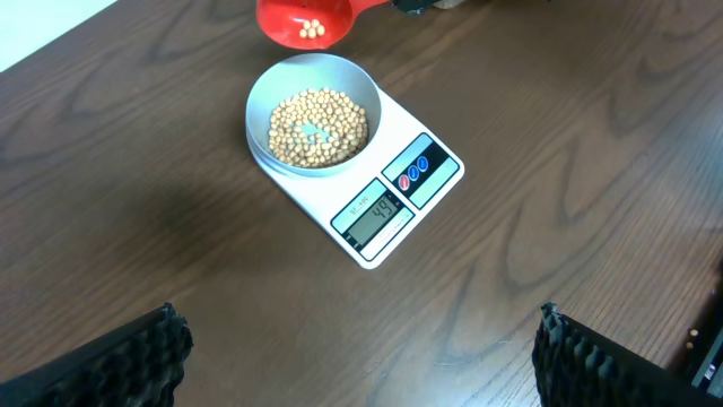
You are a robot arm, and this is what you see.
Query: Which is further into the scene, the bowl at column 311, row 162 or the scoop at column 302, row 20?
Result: That's the bowl.
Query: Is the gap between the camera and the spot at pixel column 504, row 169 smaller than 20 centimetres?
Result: no
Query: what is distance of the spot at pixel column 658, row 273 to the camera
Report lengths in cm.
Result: 37.3 centimetres, roughly.
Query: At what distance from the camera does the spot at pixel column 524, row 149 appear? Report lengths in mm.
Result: Looks like 413 millimetres.
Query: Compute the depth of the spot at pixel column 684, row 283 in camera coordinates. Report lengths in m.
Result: It's roughly 0.371 metres from the lens.
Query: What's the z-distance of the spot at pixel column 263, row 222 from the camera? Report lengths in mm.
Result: 372 millimetres, roughly.
